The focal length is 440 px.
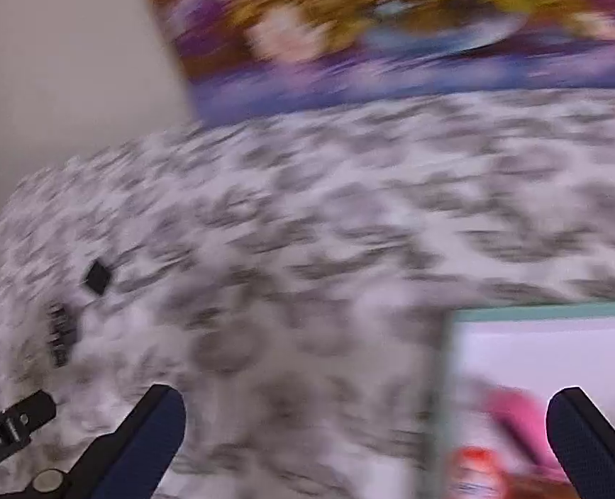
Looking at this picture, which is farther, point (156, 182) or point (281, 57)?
point (156, 182)

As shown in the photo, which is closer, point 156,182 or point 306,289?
point 306,289

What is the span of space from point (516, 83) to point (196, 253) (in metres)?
0.366

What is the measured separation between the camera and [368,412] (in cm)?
26.2

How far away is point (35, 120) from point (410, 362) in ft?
2.502

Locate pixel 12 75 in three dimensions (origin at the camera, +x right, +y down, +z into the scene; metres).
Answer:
(-0.531, -0.304, 0.597)

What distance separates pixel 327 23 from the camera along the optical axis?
1.342 feet

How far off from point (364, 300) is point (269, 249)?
0.339ft

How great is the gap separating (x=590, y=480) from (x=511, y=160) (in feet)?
1.059

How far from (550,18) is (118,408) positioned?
534 millimetres

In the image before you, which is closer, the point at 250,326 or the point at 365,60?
the point at 250,326

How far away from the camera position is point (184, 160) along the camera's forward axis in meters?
0.519

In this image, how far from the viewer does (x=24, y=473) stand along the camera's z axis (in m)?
0.321

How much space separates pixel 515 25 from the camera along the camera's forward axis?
13.81 inches

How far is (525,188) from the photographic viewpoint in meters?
0.320

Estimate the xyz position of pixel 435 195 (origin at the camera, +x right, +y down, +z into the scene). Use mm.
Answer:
(105, -45, 347)

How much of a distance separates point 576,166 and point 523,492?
267 mm

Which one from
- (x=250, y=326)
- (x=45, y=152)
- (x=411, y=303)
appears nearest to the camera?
(x=411, y=303)

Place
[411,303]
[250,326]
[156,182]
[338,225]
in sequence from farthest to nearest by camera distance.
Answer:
1. [156,182]
2. [338,225]
3. [250,326]
4. [411,303]

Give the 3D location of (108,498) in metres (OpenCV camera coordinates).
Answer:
(-0.041, 0.048, 0.070)

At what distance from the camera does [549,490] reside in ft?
0.566

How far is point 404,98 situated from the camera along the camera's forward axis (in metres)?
0.445

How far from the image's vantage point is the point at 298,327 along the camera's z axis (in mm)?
319
